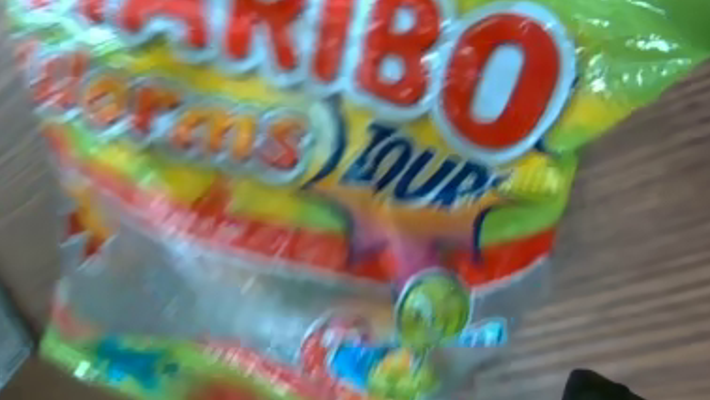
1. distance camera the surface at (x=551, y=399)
~18.6 cm
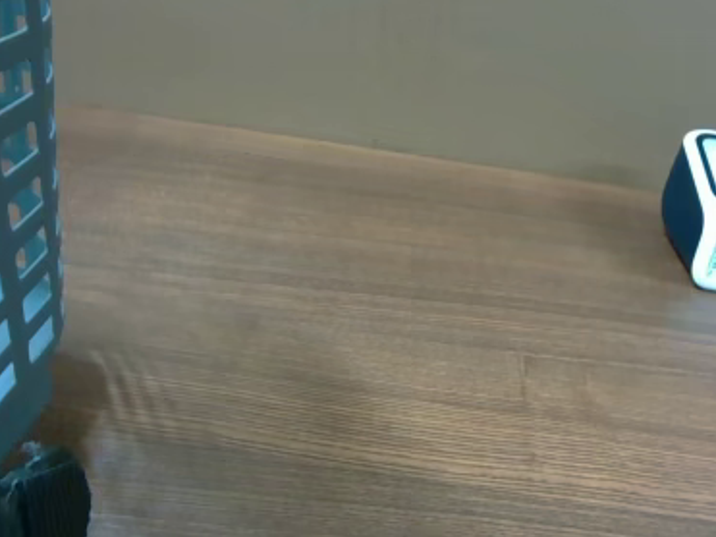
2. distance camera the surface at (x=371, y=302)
~41.5 cm
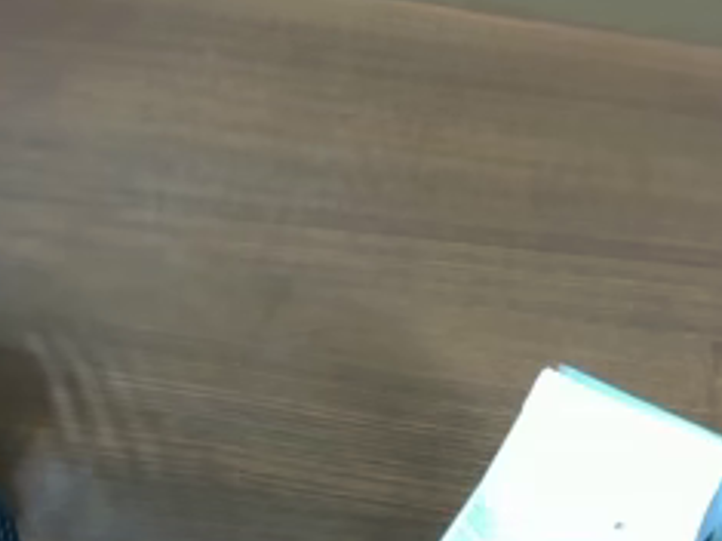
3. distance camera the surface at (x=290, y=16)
~59.0 cm
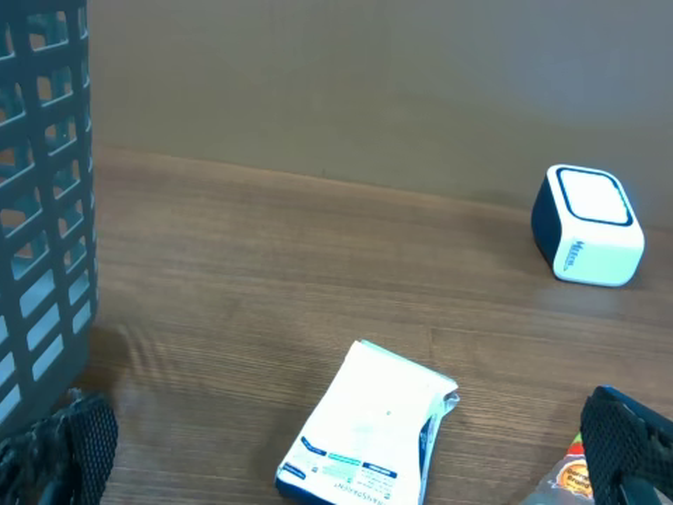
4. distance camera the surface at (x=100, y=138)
~63.4 cm
